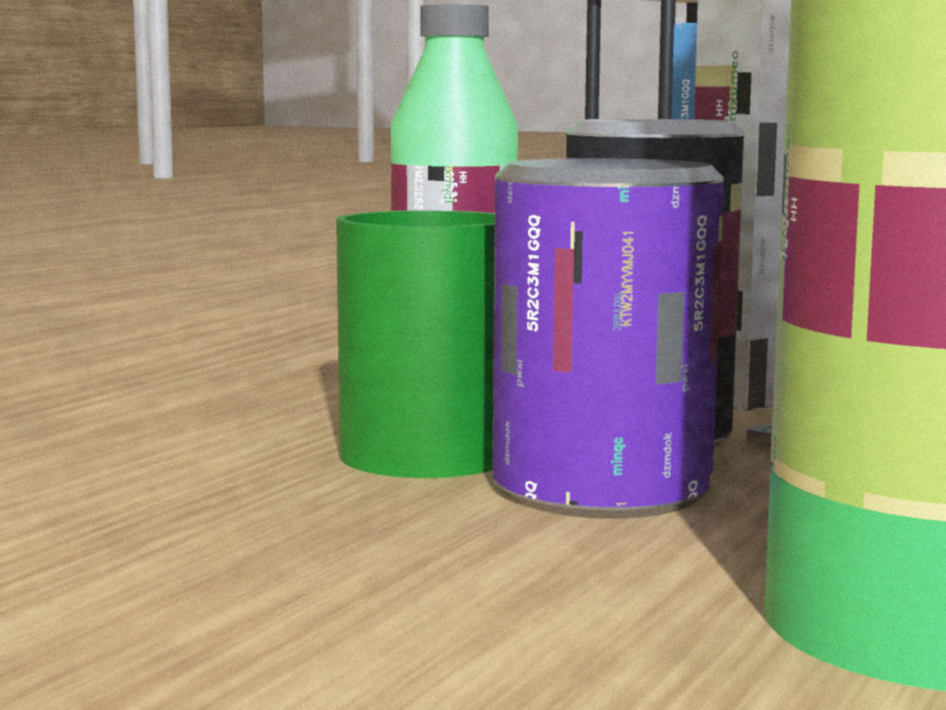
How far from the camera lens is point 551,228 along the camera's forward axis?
1.446 feet

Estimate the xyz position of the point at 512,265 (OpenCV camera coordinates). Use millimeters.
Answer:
(12, -28, 455)

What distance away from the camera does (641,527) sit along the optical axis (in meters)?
0.447

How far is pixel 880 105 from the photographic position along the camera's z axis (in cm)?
31.4

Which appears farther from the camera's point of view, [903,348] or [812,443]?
[812,443]

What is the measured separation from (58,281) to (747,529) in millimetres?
670

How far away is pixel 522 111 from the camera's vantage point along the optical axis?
14.008 feet

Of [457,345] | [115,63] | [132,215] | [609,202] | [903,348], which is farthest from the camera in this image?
[115,63]

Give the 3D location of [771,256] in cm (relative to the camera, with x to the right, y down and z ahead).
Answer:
(12.5, -4.1, 60.0)

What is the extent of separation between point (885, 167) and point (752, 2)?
0.935 ft

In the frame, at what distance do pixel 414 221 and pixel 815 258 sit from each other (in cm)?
23.8

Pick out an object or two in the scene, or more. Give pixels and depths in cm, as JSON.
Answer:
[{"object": "mug", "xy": [416, 342], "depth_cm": 49.3}]

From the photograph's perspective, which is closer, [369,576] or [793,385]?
[793,385]

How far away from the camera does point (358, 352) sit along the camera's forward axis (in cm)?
50.3

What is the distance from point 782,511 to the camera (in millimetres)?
355

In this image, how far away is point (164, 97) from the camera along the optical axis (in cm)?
206.4

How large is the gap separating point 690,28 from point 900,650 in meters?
0.436

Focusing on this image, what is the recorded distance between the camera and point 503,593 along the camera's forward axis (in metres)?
0.389
